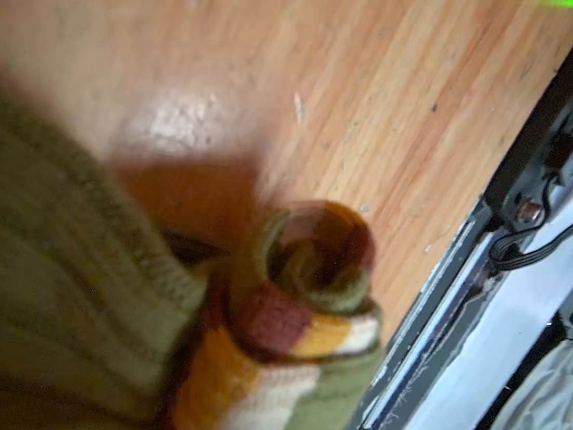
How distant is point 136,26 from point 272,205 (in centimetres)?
4.7

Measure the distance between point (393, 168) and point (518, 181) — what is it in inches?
3.93

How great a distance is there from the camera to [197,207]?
7.6 centimetres

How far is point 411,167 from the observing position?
12.3 centimetres

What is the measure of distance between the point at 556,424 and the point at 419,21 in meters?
0.940

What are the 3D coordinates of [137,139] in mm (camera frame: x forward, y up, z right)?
(63, 13, -27)

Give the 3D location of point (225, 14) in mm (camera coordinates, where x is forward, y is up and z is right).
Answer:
(65, 33, -11)

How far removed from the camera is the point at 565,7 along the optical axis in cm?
14.6

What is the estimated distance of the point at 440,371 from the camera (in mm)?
268

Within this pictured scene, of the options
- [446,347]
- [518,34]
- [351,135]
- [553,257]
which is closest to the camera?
[351,135]

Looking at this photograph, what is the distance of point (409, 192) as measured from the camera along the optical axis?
0.130 meters

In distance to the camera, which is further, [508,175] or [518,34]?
[508,175]

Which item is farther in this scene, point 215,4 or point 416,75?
point 416,75

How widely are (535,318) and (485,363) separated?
0.123 meters

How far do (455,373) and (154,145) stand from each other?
323mm

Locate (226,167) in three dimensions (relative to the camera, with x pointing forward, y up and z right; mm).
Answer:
(77, 10, -13)

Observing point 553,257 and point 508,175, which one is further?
point 553,257

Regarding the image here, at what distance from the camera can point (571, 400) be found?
2.428 feet

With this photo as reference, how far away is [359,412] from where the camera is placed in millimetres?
205

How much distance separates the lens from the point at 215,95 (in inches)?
2.73

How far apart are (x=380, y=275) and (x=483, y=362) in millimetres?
299

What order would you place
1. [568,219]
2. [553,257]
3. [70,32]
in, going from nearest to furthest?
[70,32], [568,219], [553,257]

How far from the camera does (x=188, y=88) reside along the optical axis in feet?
0.215
